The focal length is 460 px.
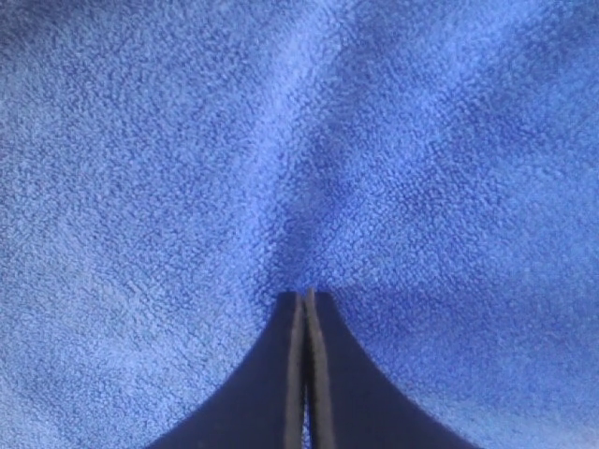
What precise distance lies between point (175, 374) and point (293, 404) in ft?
0.20

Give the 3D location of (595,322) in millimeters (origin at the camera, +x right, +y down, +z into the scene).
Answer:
(68, 27, 106)

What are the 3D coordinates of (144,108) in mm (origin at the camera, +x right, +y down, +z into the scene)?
(-34, -21, 102)

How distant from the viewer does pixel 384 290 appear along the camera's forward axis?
10.6 cm

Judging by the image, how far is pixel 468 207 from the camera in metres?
0.10

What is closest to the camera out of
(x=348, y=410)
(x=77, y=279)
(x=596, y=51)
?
(x=348, y=410)

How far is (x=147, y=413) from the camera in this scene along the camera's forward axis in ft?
0.43

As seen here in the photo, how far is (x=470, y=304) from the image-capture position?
104mm

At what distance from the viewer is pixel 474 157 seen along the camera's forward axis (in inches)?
3.86

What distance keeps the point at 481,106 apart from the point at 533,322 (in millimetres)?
50

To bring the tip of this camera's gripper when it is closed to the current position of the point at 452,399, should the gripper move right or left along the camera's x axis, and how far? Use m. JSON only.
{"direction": "right", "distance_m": 0.035}

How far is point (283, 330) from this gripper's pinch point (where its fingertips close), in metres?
0.03

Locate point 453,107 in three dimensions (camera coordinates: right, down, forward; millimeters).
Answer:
(33, -20, 97)

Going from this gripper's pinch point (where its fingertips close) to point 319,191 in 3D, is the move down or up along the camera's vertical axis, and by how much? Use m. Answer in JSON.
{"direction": "up", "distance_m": 0.035}

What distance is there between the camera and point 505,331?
10.5 centimetres

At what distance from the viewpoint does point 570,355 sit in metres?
0.11

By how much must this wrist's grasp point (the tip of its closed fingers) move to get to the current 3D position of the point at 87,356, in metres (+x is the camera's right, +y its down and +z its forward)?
(-0.057, 0.009, 0.003)

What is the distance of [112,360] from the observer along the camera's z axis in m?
0.12

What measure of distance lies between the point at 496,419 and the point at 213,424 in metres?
0.08

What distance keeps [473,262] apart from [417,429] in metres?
0.05

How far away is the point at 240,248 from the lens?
0.11 meters

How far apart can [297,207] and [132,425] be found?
83 mm

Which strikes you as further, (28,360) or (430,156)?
(28,360)

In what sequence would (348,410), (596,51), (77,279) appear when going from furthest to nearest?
(77,279) > (596,51) > (348,410)

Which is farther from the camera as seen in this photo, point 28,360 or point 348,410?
point 28,360
